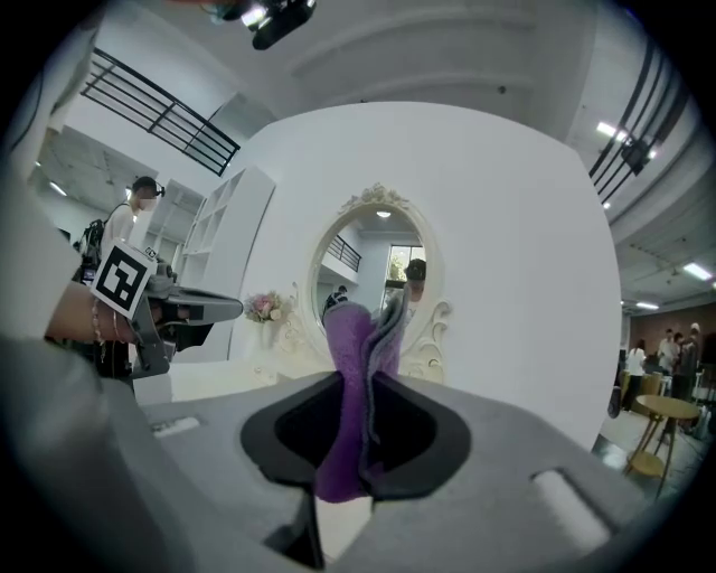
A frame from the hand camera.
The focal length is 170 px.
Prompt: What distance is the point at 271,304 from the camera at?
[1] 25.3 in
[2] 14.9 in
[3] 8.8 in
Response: 1

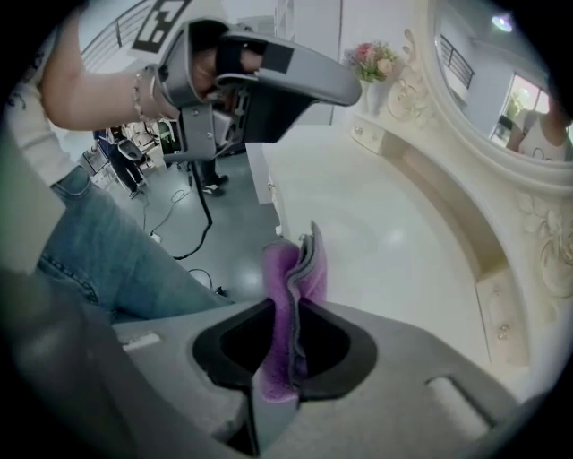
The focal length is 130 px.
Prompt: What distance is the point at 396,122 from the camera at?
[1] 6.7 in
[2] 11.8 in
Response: 2

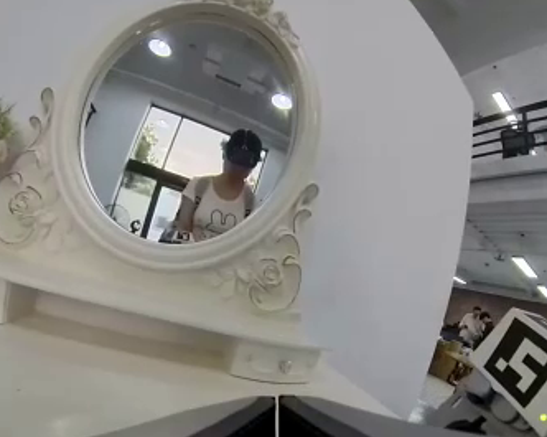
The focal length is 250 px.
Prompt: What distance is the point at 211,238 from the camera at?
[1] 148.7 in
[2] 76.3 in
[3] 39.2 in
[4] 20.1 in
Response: 4

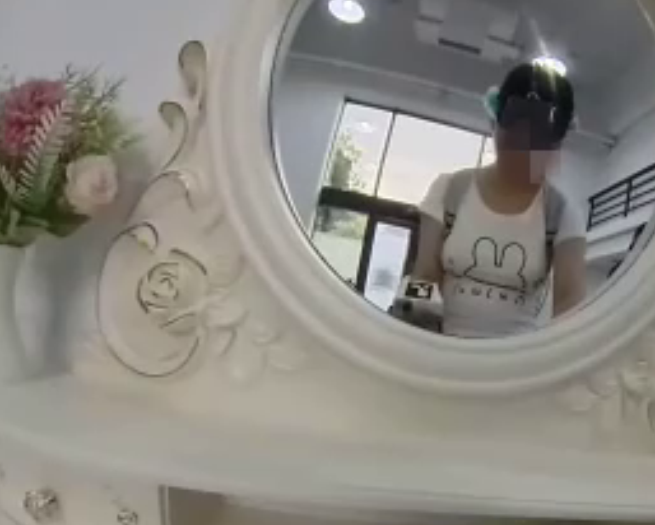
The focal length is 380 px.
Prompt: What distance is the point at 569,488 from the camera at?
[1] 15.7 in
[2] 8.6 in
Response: 2

